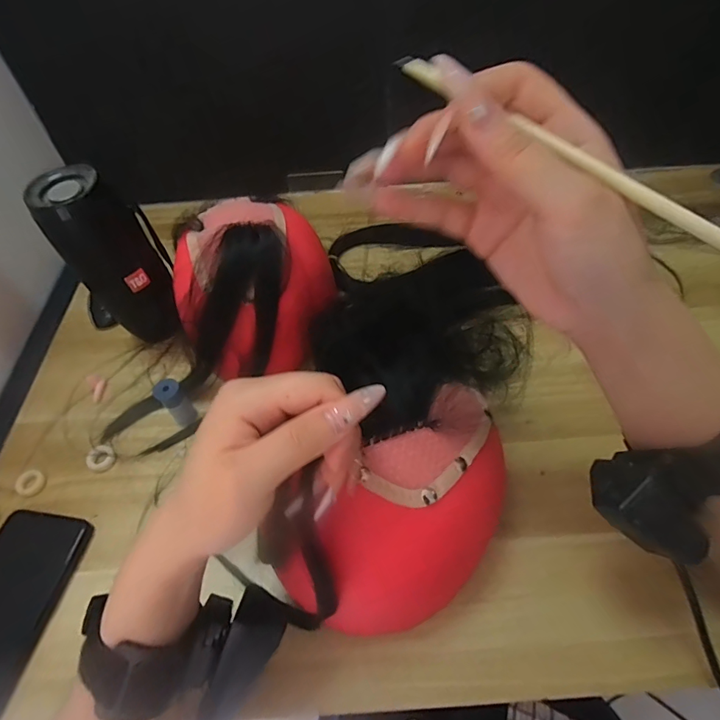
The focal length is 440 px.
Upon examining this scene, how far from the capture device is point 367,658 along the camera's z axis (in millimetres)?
311

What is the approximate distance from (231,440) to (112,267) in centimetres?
31.2

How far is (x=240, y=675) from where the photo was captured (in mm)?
238

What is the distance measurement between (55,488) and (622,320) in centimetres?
45.2

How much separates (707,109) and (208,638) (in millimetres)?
883

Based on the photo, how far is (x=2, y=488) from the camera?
393 mm

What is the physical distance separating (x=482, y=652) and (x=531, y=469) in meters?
0.15

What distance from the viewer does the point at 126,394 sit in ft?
1.47

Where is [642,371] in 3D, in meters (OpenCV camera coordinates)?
(0.135, 0.005, 0.211)

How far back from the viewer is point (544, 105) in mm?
181

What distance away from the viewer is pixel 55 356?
0.48m

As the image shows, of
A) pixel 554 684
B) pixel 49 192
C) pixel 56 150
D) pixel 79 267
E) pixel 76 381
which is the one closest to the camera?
pixel 554 684

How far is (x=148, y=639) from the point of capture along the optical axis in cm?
20.5

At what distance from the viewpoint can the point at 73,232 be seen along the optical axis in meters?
0.38

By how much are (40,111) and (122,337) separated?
29.8cm

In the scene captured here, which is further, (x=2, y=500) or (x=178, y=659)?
(x=2, y=500)

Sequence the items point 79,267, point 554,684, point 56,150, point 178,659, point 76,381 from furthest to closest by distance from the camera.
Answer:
point 56,150
point 76,381
point 79,267
point 554,684
point 178,659

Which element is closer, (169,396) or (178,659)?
(178,659)

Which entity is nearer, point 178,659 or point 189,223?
point 178,659

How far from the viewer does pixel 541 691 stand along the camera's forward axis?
0.29 m

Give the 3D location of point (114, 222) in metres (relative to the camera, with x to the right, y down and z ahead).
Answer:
(-0.226, -0.126, 0.405)

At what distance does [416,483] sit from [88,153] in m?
0.59

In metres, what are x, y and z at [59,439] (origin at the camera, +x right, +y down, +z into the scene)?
(-0.286, 0.076, 0.419)
